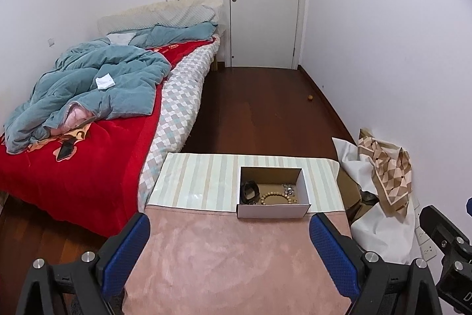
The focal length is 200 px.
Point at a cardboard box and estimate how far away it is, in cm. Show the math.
Pixel: (270, 179)
Opposite edges: (273, 219), (274, 167)
Size in pixels = √((274 − 273)² + (219 − 167)²) = 52 px
Physical size ≈ 14.1 cm
Distance from the camera = focal length × physical size ÷ size in pixels = 200 × 14.1 ÷ 52 = 54.2 cm
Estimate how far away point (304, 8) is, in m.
1.782
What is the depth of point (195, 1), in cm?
170.4
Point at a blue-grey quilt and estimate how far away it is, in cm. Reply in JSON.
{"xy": [136, 71], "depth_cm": 87.2}
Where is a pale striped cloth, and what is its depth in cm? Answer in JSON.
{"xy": [193, 181], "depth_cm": 59.7}
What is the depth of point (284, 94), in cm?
188.7
